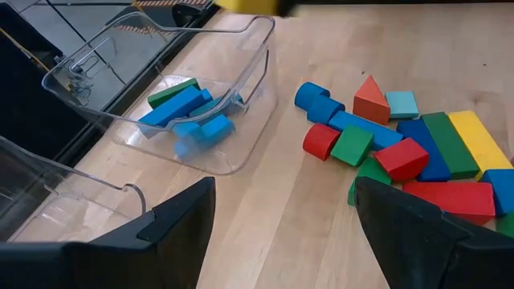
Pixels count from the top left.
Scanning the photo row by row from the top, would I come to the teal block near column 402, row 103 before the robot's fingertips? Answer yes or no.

yes

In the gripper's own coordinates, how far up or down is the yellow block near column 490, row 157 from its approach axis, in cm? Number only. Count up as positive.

-3.2

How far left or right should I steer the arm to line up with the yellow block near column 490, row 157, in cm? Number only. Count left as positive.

-19.7

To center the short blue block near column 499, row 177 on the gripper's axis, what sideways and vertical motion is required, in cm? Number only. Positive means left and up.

[-19.0, -4.2]

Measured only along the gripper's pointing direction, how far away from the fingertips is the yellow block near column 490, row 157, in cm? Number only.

11.8

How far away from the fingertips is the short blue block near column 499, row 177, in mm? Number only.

217

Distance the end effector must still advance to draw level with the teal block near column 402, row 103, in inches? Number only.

7.4

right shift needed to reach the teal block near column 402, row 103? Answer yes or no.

yes

